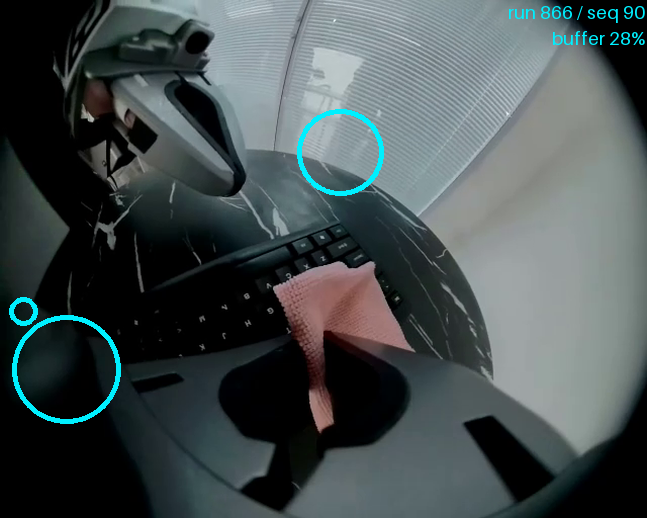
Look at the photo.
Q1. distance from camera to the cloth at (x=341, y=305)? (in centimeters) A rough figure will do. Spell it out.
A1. twelve centimetres

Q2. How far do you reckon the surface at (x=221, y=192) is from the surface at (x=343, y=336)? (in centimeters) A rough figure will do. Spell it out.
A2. thirteen centimetres

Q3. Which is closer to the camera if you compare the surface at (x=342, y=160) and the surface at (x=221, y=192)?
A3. the surface at (x=221, y=192)

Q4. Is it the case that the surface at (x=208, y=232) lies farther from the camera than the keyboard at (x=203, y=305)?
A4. yes

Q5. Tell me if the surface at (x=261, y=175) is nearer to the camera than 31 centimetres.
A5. yes

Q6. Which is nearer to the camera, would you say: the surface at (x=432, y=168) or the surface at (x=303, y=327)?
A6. the surface at (x=303, y=327)

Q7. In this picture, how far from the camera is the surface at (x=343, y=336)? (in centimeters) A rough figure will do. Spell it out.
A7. ten centimetres

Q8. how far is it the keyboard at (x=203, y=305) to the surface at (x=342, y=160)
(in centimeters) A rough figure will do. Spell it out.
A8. one hundred centimetres

